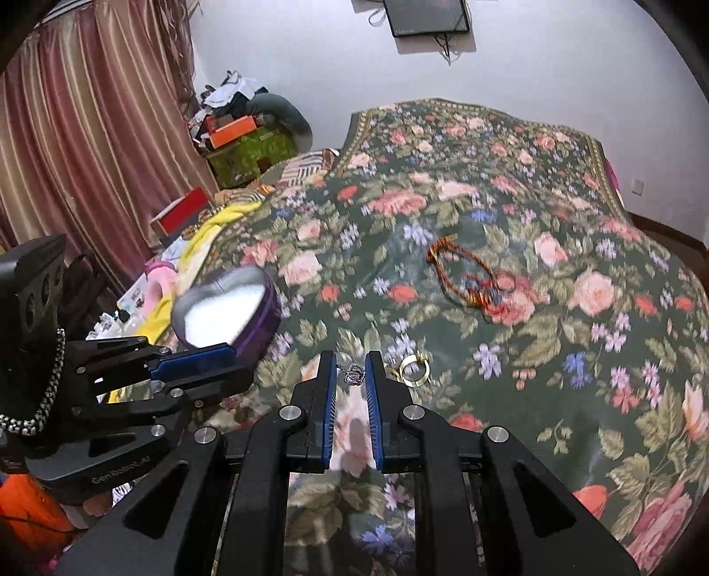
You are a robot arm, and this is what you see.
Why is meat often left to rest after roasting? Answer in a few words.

To help it keep its juices

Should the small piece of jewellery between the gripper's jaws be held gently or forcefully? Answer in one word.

Gently

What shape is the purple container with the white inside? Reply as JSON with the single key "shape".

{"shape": "heart"}

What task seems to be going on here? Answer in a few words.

Picking up jewellery from a bed

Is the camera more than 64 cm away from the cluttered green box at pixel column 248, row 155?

yes

